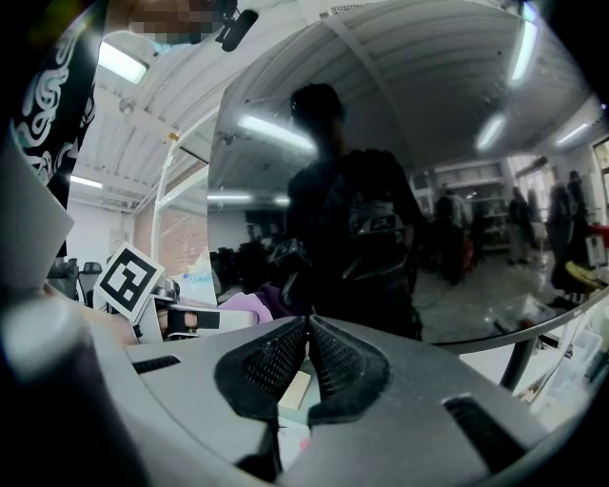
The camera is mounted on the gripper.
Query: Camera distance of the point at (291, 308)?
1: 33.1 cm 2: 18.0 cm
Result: 2
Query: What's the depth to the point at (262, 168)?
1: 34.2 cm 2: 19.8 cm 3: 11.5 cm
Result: 2
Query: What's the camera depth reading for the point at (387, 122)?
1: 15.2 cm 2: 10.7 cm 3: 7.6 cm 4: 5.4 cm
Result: 2
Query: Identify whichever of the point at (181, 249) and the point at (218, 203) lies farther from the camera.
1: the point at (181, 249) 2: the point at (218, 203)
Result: 1
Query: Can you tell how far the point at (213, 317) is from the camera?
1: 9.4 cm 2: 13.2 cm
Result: 2
